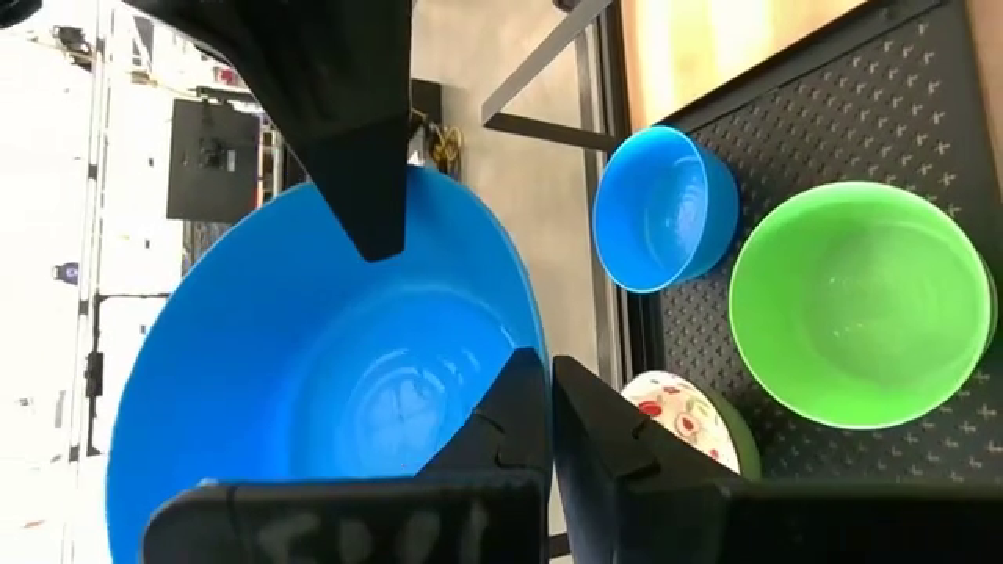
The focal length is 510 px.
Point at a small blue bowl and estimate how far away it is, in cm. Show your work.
Position in the image: (663, 204)
Endpoints: (638, 132), (687, 279)
Size in the image = √((687 - 638)² + (279 - 132)²) = 155 px
Real size ≈ 11.2 cm
Distance = focal length × real size / size in the image = 510 × 11.2 / 155 = 36.9 cm
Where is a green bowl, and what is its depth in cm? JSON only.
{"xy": [861, 301], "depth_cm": 27.6}
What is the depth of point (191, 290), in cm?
14.3
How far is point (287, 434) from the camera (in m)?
0.159
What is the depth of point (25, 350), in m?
2.293
